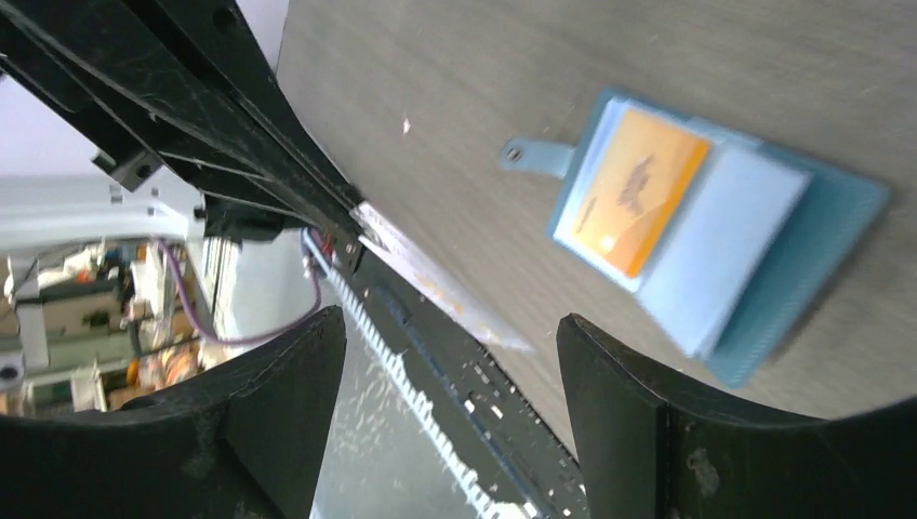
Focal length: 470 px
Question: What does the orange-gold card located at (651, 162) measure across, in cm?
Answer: 5.1 cm.

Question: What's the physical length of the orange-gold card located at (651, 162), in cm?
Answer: 8.5 cm.

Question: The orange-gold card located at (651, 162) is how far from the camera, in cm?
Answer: 26.0 cm.

